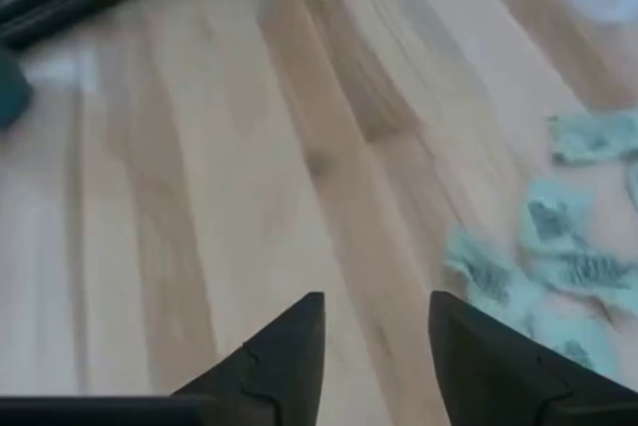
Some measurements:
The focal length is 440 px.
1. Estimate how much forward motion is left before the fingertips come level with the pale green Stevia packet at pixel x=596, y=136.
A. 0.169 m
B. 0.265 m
A.
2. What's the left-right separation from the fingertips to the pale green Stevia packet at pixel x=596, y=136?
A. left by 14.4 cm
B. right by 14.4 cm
B.
